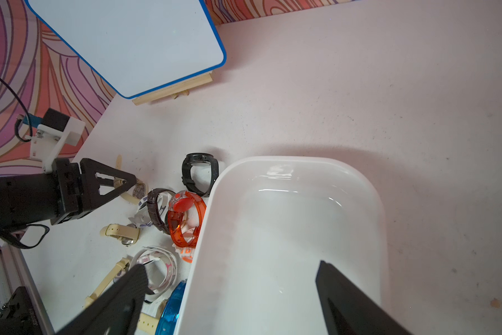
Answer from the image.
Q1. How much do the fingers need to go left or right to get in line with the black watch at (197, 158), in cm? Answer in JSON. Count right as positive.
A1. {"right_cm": -6.0}

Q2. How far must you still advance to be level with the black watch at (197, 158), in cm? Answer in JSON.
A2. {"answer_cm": 20.2}

